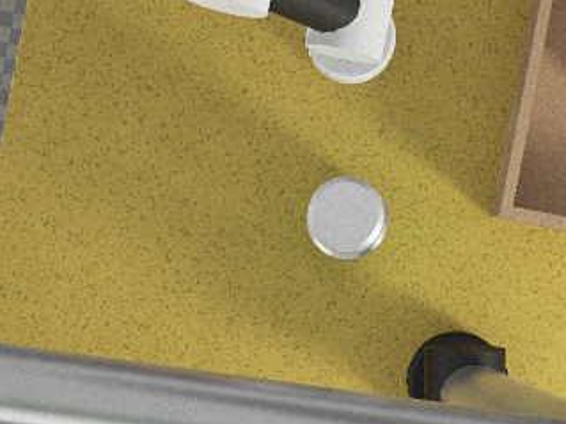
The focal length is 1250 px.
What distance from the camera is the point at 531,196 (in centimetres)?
123.3

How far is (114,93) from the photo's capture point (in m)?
1.258

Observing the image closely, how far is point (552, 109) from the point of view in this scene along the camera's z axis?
1.234m

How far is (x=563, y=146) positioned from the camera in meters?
1.232

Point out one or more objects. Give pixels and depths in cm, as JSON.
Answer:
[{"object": "can", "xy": [346, 213], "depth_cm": 86.7}]

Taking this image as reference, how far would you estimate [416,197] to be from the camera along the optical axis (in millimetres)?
1242
